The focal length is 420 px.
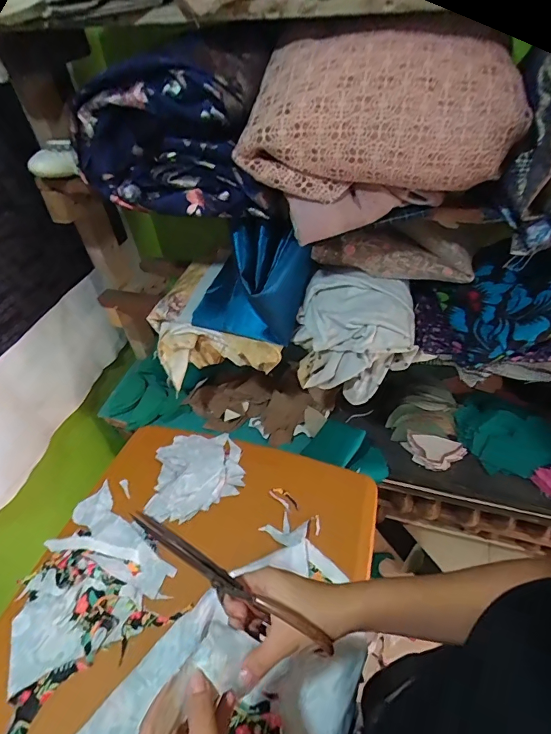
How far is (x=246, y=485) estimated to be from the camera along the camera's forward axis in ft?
2.33

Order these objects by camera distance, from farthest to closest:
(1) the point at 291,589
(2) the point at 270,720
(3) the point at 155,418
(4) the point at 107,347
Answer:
(4) the point at 107,347 > (3) the point at 155,418 > (2) the point at 270,720 > (1) the point at 291,589

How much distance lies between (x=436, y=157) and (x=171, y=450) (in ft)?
2.03

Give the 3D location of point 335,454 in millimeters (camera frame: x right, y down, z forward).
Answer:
(117, 172, 814)

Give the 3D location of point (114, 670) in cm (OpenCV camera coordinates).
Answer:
(-20.4, 38.6, 52.7)

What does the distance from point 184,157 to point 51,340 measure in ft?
1.73

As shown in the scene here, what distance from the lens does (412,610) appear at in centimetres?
34.3

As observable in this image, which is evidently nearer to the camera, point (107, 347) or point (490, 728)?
point (490, 728)

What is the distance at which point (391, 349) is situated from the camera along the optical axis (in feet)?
2.10

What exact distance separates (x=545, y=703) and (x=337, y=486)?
0.39m

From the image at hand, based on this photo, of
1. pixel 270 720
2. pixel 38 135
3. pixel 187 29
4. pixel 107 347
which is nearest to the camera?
pixel 270 720

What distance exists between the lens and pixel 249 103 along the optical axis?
52.2 centimetres

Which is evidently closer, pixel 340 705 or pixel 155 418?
pixel 340 705

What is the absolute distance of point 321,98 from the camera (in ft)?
1.54

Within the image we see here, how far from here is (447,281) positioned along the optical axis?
2.185 feet

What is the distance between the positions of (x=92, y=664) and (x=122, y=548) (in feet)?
0.48

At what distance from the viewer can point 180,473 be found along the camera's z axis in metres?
0.73

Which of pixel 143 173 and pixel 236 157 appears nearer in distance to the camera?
pixel 236 157

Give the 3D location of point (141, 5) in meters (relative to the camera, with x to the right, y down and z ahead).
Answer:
(-0.165, -0.445, 0.511)

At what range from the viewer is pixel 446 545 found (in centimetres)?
121.8

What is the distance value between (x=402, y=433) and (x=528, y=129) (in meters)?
0.55

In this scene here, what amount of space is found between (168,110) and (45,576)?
2.215 feet

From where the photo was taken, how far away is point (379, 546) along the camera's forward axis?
4.242 ft
